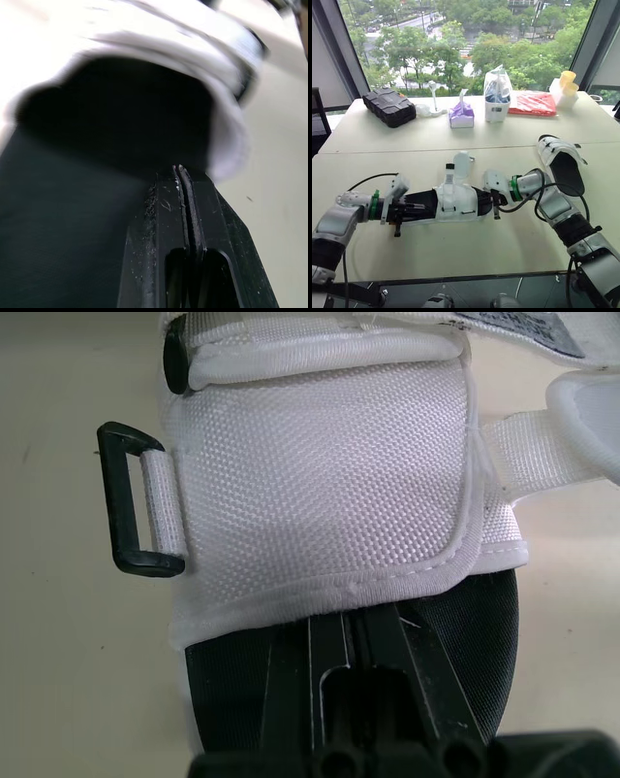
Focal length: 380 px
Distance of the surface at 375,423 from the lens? ~3.4 in
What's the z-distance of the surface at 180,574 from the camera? ~3.4 in
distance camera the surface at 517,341 ~4.0 in
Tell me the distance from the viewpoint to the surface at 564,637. ~6.5 in
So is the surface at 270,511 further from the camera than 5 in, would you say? no
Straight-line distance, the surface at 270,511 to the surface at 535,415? ~3.0 in
